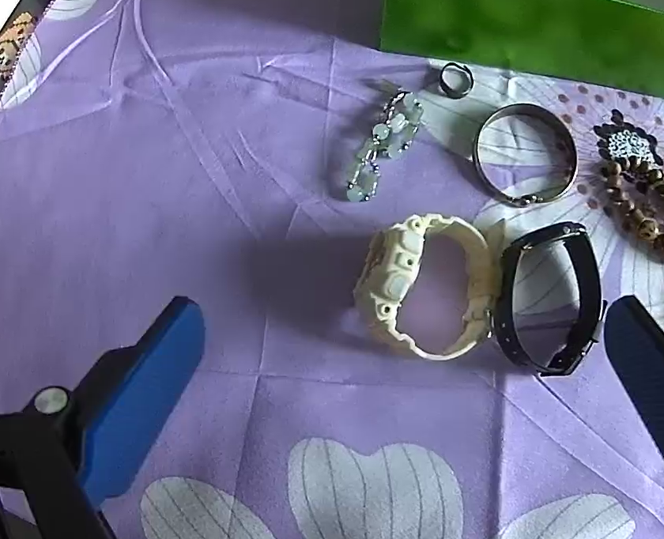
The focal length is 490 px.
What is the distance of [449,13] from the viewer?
22.0 centimetres

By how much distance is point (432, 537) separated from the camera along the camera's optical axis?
195mm

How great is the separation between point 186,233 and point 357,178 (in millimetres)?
91

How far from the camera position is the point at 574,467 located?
20.1 cm

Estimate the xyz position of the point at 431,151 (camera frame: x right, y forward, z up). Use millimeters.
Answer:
(52, 246, 62)

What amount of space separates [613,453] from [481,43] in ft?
0.762

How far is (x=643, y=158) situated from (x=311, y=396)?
229 millimetres

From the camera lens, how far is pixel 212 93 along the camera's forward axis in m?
0.257

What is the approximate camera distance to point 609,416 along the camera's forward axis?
20.7 cm

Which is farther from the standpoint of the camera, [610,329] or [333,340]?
[333,340]

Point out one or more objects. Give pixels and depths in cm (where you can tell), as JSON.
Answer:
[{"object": "small ring", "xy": [454, 78]}, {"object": "purple flowered cloth", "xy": [213, 102], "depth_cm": 25.5}, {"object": "green box", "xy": [560, 31], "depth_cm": 21.4}, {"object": "crystal bracelet", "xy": [382, 153]}, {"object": "cream watch", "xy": [430, 288], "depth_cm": 22.9}, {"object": "black watch", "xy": [552, 299], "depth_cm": 22.5}]

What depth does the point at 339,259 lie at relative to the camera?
233 mm

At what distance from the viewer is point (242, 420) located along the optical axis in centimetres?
21.5

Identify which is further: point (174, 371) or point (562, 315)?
point (562, 315)

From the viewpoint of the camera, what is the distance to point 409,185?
0.791 ft

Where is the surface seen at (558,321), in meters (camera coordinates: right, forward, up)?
(0.110, 0.221, -0.030)

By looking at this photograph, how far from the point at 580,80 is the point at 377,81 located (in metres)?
0.128

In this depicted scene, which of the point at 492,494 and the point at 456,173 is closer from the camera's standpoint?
the point at 492,494
